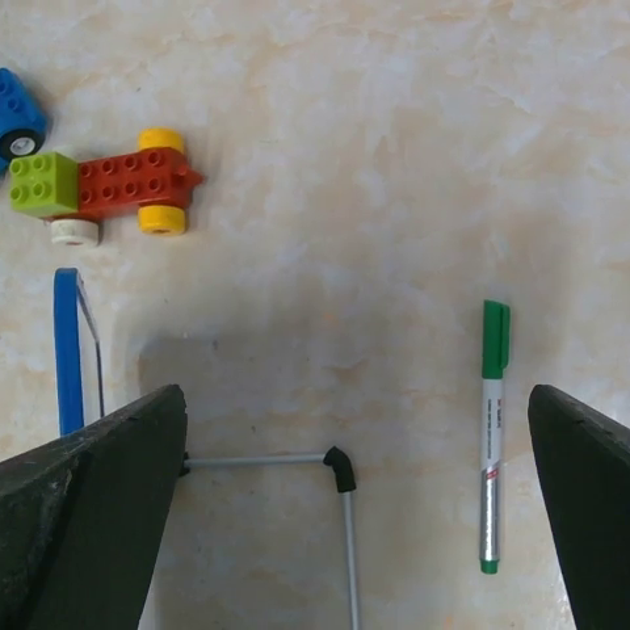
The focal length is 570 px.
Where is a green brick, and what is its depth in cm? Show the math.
Position in the image: (46, 173)
Edges: (12, 185), (78, 185)
Span in pixels = 78 - 12 = 66 px
Physical span: about 3.7 cm
Distance = focal length * physical span / span in pixels = 570 * 3.7 / 66 = 32.0 cm
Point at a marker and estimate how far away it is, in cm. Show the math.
Position in the image: (498, 314)
Edges: (490, 574), (497, 302)
Span in pixels = sqrt((497 - 490)^2 + (574 - 302)^2) = 272 px
Physical span: about 14.1 cm
Distance = focal length * physical span / span in pixels = 570 * 14.1 / 272 = 29.5 cm
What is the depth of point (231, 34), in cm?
36.1
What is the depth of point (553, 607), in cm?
29.0
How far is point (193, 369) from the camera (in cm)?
34.9
